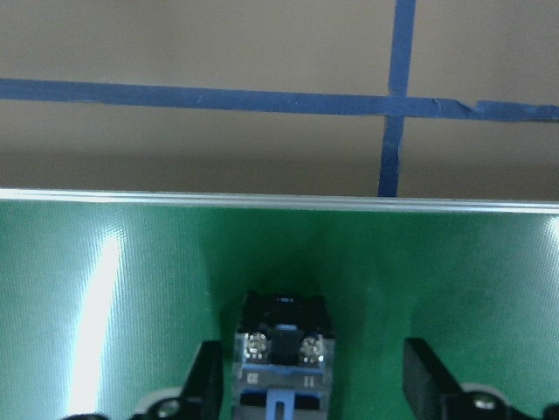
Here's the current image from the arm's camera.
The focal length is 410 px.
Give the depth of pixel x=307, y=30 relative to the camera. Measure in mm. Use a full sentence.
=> The depth of pixel x=307, y=30 is 203 millimeters.
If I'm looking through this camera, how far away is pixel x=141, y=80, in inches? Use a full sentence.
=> From the lens, pixel x=141, y=80 is about 8.1 inches away.
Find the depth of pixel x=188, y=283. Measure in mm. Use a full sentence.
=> Pixel x=188, y=283 sits 149 millimeters from the camera.
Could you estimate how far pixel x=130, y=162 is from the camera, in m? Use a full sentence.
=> The distance between the lens and pixel x=130, y=162 is 0.211 meters.
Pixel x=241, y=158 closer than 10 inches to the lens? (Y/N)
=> Y
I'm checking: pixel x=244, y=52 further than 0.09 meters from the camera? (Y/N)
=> Y
